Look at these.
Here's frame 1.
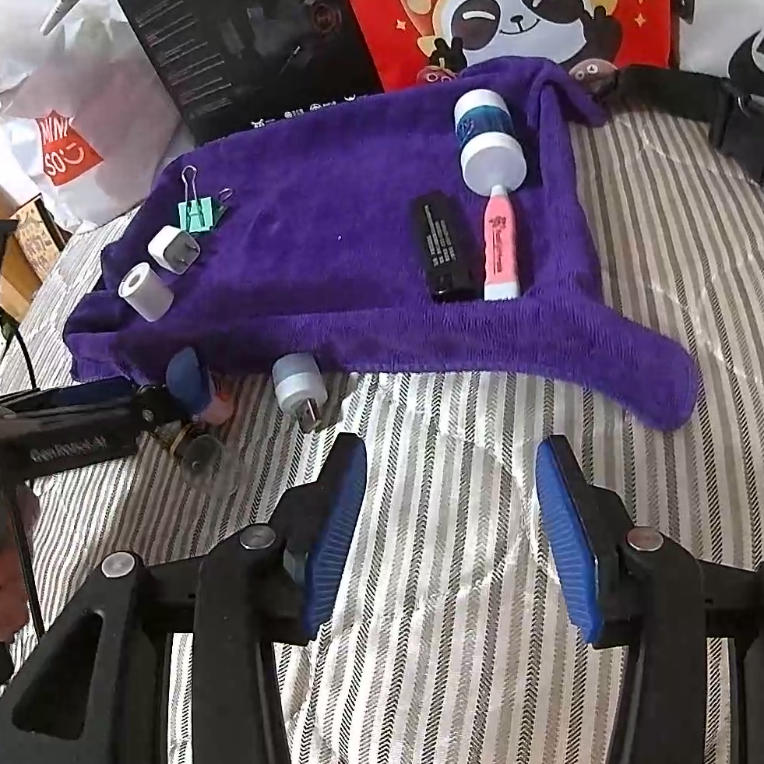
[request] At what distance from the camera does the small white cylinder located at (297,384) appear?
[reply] 20.1 centimetres
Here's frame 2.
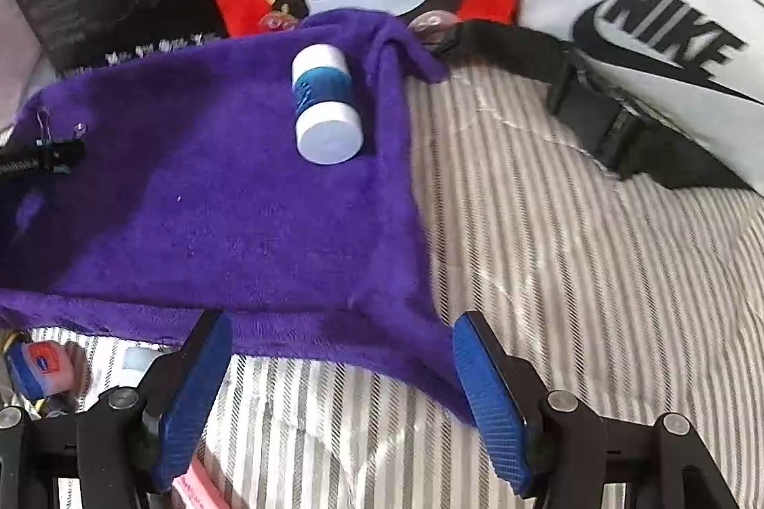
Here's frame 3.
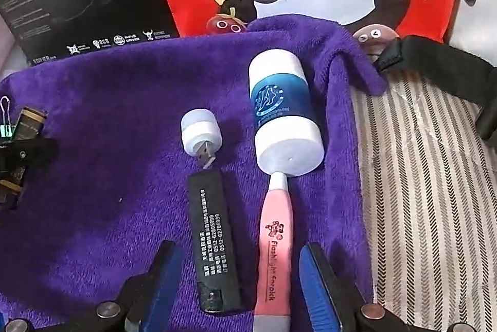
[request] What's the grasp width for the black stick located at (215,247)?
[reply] 2.0 centimetres
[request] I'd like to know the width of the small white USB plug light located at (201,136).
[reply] 2.3 centimetres
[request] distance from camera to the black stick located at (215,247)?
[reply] 15.0 centimetres
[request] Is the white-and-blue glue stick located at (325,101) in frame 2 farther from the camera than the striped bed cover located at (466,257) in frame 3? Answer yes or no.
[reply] yes
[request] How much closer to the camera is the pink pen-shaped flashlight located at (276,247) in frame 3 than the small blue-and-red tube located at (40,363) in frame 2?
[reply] 2.7 centimetres
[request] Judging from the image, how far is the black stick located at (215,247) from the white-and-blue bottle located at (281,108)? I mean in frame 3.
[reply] 7.7 centimetres
